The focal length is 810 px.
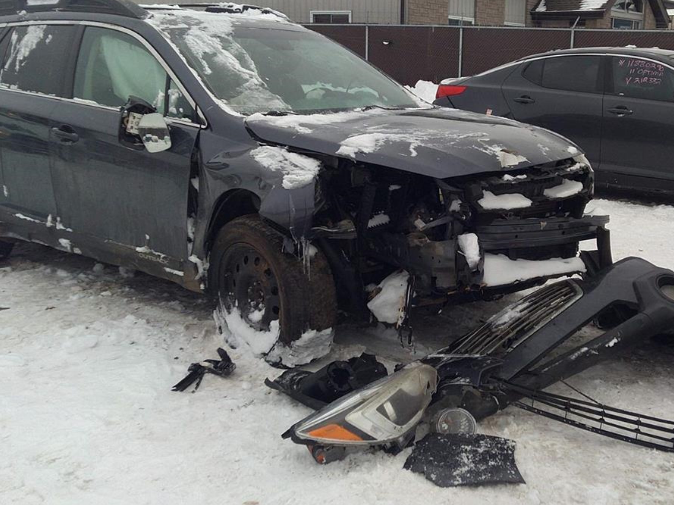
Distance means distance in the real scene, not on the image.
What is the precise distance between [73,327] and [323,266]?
5.61 ft

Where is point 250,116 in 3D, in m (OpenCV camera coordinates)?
(-0.44, -0.70, 4.25)

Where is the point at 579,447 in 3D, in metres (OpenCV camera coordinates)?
(1.00, 0.81, 3.25)

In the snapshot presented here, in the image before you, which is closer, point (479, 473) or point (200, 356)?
point (479, 473)

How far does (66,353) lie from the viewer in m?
4.45

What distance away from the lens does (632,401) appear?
3646 millimetres

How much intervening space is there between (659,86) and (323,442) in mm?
6099

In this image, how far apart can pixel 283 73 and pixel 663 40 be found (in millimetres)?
13771

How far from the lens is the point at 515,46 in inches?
714

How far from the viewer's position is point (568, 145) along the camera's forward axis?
170 inches

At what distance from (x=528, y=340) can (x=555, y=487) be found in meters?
0.85

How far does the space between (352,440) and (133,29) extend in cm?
291

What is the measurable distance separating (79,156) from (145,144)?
0.76 m

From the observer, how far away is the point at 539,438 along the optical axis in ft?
10.9

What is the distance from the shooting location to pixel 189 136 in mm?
4352

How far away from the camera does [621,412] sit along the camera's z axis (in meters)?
3.39

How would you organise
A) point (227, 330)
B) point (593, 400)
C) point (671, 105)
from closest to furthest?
point (593, 400), point (227, 330), point (671, 105)

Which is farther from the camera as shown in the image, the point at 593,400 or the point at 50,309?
the point at 50,309

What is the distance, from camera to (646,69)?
7828 millimetres

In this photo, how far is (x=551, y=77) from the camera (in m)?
8.46

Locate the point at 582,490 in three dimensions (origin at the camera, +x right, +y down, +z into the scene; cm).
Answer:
(92, 89, 294)

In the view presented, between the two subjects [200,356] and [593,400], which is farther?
[200,356]

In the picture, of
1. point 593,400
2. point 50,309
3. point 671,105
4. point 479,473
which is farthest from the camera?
point 671,105
